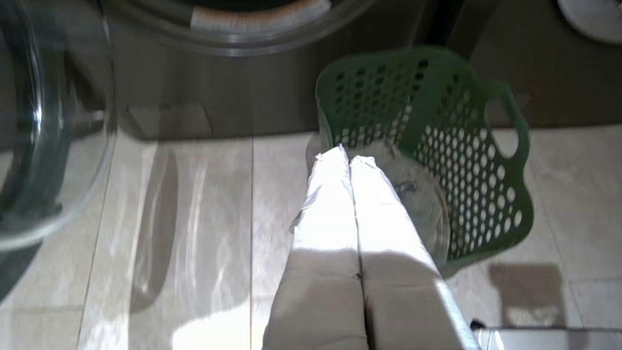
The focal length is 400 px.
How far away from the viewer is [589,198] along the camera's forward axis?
915 millimetres

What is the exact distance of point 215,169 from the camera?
3.077 feet

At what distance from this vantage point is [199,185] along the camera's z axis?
91.9 cm

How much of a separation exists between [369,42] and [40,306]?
834mm

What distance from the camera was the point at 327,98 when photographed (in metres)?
0.73

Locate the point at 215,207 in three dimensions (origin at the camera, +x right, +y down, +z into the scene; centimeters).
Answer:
(-21.6, 7.4, 89.5)

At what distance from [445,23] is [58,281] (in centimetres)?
92.8

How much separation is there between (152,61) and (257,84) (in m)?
0.20

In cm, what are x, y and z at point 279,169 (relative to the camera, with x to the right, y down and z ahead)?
(-7.4, -1.2, 94.1)

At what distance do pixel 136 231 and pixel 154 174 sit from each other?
14.3 centimetres

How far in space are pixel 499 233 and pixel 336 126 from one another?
0.37m

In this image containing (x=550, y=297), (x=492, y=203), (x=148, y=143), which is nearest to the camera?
(x=492, y=203)

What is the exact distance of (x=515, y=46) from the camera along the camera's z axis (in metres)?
0.75

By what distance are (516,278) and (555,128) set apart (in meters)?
0.41

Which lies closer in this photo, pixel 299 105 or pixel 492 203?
pixel 492 203

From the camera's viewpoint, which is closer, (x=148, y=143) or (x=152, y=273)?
(x=152, y=273)

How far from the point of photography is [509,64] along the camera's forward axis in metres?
0.79

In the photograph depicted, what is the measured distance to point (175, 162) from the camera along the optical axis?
94.6cm

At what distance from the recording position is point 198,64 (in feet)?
2.43

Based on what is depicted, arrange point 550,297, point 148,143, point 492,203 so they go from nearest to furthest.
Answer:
1. point 492,203
2. point 550,297
3. point 148,143

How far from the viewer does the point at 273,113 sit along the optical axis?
0.90 metres

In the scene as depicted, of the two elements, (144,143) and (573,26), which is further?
(144,143)

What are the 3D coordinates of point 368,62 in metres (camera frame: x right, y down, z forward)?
(0.102, -0.199, 0.707)
